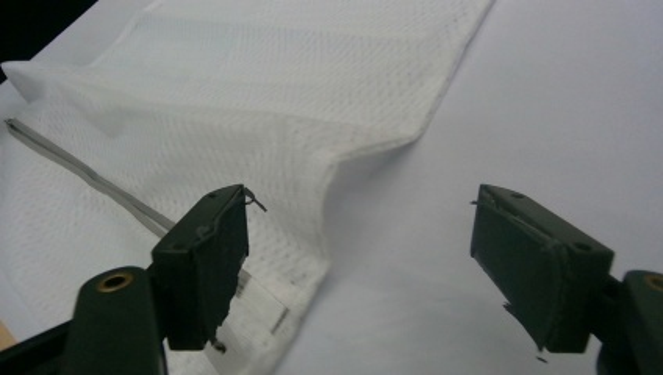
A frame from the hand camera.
the spot at pixel [326, 328] camera distance ... 154 millimetres
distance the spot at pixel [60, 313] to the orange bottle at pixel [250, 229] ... orange bottle not found
small label in view ... yes
